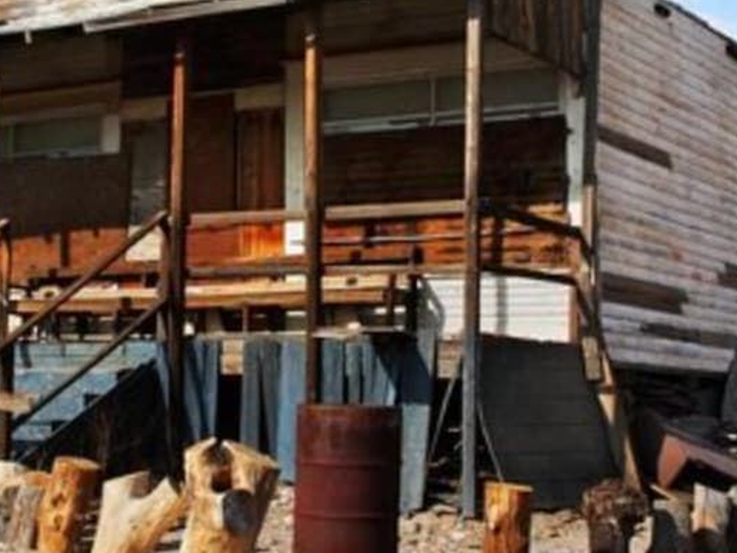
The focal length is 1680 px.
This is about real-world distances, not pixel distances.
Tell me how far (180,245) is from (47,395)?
6.68 ft

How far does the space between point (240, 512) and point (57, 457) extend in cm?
238

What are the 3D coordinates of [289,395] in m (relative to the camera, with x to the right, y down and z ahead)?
(-0.64, 0.95, 13.60)

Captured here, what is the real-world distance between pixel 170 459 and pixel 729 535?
4781 millimetres

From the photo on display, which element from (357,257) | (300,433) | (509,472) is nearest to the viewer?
(300,433)

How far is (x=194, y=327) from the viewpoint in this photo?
16.2 metres

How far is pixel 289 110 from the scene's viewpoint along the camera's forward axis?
53.8ft

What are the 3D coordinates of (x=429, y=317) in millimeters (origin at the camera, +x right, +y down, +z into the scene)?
(542, 367, 15155)

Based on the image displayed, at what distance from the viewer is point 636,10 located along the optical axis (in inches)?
626

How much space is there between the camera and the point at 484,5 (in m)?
12.8

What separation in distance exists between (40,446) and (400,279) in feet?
13.4

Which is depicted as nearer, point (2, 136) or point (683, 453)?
point (683, 453)

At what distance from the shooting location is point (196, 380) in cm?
1381

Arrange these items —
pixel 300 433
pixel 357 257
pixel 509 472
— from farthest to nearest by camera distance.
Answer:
pixel 357 257 → pixel 509 472 → pixel 300 433

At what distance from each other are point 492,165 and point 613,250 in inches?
52.3

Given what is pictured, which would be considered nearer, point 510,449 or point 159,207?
point 510,449

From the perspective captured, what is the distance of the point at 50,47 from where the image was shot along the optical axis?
57.5ft

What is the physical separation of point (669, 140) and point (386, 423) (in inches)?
294

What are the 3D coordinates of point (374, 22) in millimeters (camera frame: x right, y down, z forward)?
(62, -2385, 15647)

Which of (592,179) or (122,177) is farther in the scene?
(122,177)

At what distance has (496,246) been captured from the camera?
15010mm

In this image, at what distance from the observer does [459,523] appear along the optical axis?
12491 mm

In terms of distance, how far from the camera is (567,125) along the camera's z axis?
14844mm
